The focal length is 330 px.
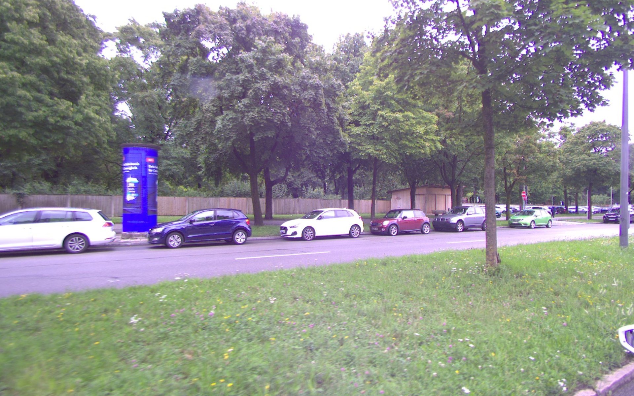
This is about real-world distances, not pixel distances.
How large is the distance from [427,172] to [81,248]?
29059 mm

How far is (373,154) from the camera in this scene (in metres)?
21.8

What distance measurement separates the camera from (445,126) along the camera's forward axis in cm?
752

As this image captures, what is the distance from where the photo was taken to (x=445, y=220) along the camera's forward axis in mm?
20583

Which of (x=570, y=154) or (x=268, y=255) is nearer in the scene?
(x=268, y=255)

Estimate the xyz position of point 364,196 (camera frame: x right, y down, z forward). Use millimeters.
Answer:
(6188, -551, 44460)

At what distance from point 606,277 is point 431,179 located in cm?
3441

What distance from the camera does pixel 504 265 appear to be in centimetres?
593

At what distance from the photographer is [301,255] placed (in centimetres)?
906

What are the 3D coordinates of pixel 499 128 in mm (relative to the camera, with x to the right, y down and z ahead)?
(3854, -1485, 6955)

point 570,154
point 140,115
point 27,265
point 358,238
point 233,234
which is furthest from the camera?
point 570,154

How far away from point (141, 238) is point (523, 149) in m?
30.9

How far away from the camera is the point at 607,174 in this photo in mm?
38351

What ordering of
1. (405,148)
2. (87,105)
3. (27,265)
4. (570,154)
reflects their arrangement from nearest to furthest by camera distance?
1. (27,265)
2. (87,105)
3. (405,148)
4. (570,154)

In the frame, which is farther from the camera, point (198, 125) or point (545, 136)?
point (545, 136)

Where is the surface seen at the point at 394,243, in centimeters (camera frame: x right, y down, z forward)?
(276, 153, 1195)

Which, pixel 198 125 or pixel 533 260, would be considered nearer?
pixel 533 260

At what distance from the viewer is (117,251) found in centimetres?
1031

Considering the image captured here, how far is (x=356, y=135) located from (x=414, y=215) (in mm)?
5668

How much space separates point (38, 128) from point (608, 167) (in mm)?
47843

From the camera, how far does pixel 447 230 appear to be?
62.3ft

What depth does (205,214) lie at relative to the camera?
13.9m

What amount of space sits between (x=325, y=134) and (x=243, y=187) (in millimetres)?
21799
